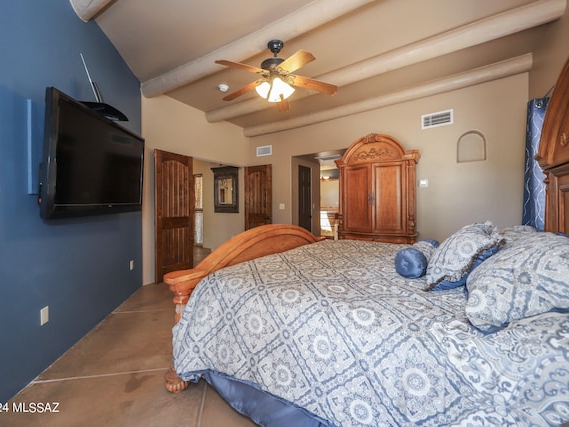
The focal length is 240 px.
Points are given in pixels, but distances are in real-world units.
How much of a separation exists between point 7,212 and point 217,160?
3.70m

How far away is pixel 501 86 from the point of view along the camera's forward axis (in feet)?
10.3

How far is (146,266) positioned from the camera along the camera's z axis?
148 inches

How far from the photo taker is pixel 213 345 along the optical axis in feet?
4.44

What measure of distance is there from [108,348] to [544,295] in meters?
2.80

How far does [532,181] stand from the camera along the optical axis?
2.10 m

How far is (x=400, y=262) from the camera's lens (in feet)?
4.75

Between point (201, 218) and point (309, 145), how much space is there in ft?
12.3

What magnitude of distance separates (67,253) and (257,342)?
75.2 inches

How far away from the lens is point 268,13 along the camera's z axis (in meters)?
2.33

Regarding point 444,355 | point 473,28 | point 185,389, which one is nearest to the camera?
point 444,355

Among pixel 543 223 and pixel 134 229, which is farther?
pixel 134 229

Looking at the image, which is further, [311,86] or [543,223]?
[311,86]

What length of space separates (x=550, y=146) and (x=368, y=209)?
2.18 m

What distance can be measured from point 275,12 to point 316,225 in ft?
15.6

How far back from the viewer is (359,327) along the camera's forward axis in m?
0.93

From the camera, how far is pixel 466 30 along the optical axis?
7.85 feet

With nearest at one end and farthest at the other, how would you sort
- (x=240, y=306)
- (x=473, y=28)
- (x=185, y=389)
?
(x=240, y=306) → (x=185, y=389) → (x=473, y=28)

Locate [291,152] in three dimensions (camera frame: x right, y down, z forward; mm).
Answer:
(158, -1305, 5159)

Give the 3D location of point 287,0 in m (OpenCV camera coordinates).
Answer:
(0.03, -1.92, 2.17)

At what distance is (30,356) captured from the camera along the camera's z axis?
165 centimetres

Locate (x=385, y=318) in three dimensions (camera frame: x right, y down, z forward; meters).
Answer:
(0.39, 0.41, 0.92)

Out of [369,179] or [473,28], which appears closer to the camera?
[473,28]
